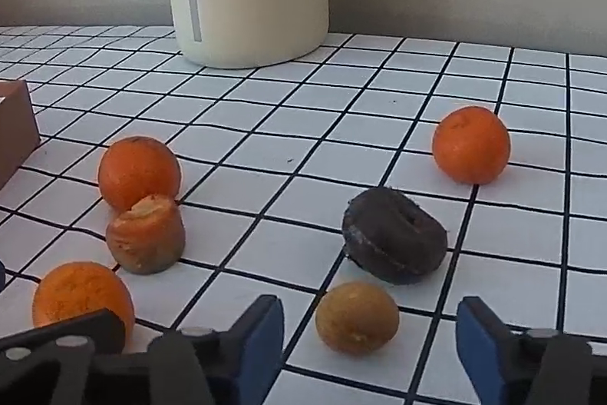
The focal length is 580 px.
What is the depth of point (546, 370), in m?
0.081
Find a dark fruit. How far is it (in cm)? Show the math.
Location: (392, 239)
Endpoints: (348, 205), (434, 270)
Size in pixels = √((434 − 348)² + (270 − 205)²) = 108 px
True size ≈ 4.2 cm
Distance = focal length × true size / size in pixels = 580 × 4.2 / 108 = 22.6 cm
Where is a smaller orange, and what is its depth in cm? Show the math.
Location: (469, 141)
Endpoints: (444, 118), (500, 174)
Size in pixels = √((500 − 444)² + (174 − 118)²) = 79 px
True size ≈ 3.9 cm
Distance = focal length × true size / size in pixels = 580 × 3.9 / 79 = 28.6 cm
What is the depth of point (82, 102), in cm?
40.3
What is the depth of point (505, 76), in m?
0.417
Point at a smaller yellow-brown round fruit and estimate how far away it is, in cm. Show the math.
Location: (357, 315)
Endpoints: (315, 319), (399, 319)
Size in pixels = 399 − 315 = 84 px
True size ≈ 2.9 cm
Distance = focal length × true size / size in pixels = 580 × 2.9 / 84 = 20.0 cm
